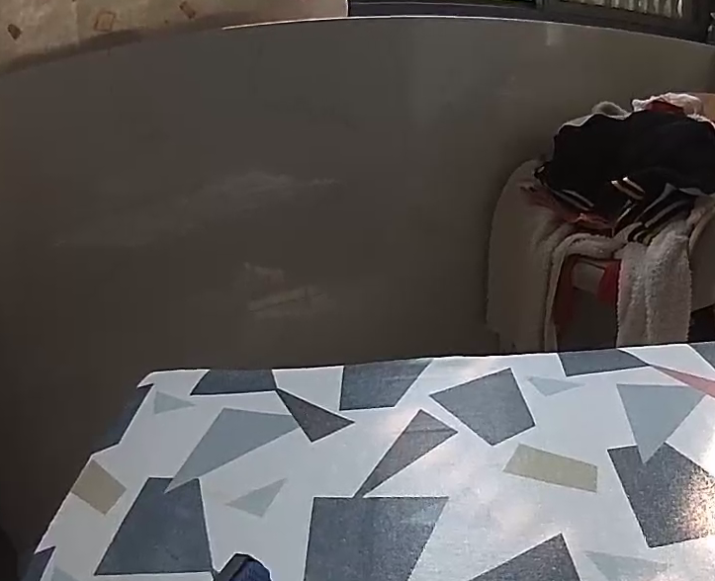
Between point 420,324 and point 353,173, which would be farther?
point 420,324

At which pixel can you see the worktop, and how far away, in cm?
[518,516], 45.5 cm

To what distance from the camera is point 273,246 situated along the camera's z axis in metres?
1.305

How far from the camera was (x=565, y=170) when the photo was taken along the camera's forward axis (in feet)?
4.256

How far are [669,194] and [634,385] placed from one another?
2.110 ft

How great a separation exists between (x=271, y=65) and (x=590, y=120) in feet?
2.390

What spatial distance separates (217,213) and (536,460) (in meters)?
0.902

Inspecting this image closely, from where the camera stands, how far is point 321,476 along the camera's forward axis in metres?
0.544

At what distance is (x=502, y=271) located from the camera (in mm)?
1440

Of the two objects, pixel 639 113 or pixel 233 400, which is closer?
pixel 233 400

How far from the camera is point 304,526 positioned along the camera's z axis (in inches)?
18.90

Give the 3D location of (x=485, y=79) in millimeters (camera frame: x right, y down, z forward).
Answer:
(277, -506, 1366)

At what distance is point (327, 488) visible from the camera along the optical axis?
0.525m

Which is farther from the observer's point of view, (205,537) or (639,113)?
(639,113)

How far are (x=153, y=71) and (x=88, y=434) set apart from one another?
0.753 m

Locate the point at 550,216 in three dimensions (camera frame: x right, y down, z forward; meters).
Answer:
(0.424, -0.171, 1.311)

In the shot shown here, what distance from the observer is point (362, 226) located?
136.6 cm

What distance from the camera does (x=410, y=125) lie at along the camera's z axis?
1339 mm
